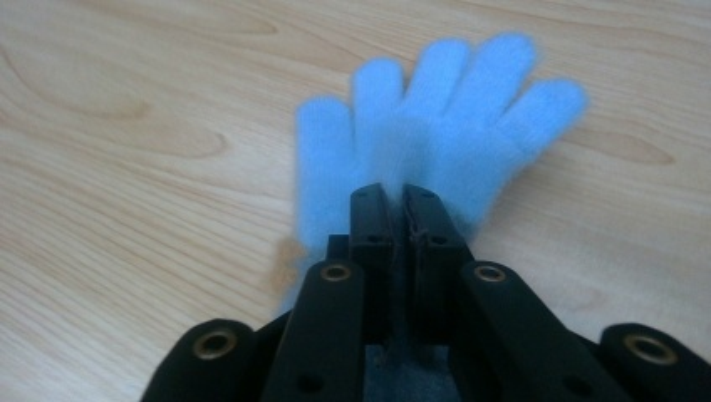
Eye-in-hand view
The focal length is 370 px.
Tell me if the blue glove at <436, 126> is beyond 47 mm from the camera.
yes

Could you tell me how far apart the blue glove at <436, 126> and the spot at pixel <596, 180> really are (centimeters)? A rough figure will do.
My estimate is 6 cm.

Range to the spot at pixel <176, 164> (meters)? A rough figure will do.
Depth: 0.14 m.

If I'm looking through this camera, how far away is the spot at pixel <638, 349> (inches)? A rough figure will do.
Somewhere near 2 in.

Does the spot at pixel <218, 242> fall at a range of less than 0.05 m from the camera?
no

